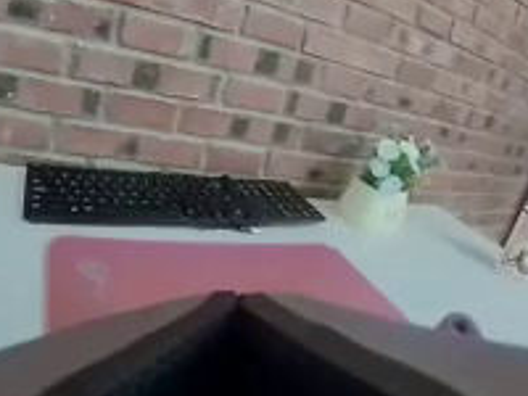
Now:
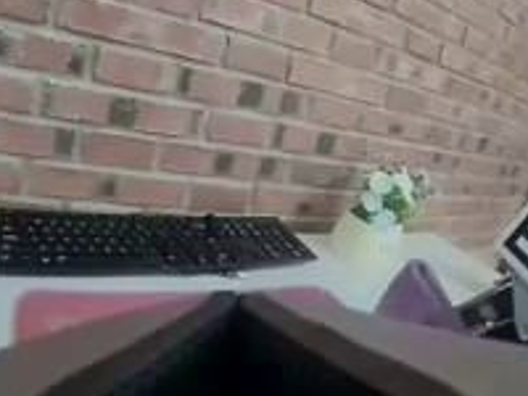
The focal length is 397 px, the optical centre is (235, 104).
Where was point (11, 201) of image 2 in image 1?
[39, 157]
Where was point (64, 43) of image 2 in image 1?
[93, 8]
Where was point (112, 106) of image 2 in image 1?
[136, 70]
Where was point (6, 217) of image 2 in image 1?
[34, 171]
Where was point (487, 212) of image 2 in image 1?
[490, 190]
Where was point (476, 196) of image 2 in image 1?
[481, 173]
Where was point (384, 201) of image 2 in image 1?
[390, 168]
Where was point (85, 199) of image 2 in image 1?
[109, 157]
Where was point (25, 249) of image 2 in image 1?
[53, 199]
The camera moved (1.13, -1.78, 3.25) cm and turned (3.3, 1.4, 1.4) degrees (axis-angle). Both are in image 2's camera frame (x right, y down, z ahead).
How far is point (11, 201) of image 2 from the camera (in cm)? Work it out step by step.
In image 1: (39, 157)
Lens distortion: too large to triangulate
Estimated depth ≈ 50.9 cm
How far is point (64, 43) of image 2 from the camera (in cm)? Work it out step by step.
In image 1: (93, 8)
Lens distortion: too large to triangulate
Estimated depth ≈ 49.7 cm
